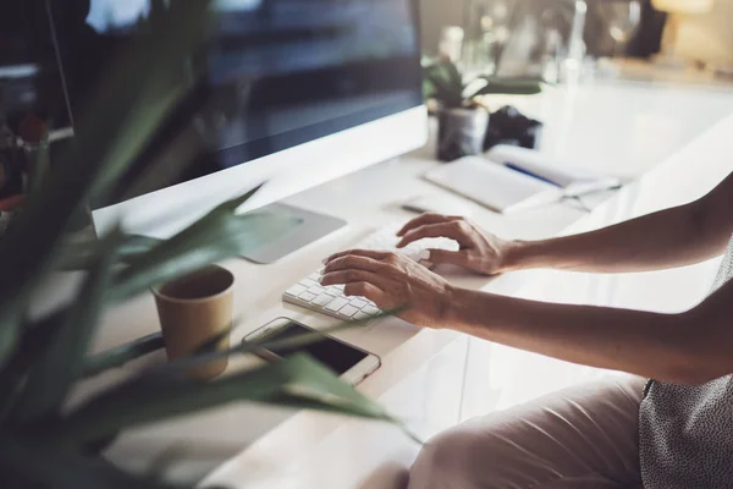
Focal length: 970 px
**Question:** need width of the plant pot seen at (461, 132)
(in m) Digits only.
**Answer:** 0.09

**Question:** Checking: how far is the plant pot seen at (461, 132) from the white keyboard seen at (358, 305)? (in m) Digits only.
**Answer:** 0.55

**Question:** Who's closer to the camera, the smartphone or the monitor stand?
**Answer:** smartphone

**Question:** Please, the length of the open notebook? (in m) Digits only.
**Answer:** 0.28

**Question:** Please report the distance between the lens and the white keyboard. (in m) Digits only.
**Answer:** 1.07

**Question:** camera to the open notebook distance pls
(in m) Digits only.
**Answer:** 1.42

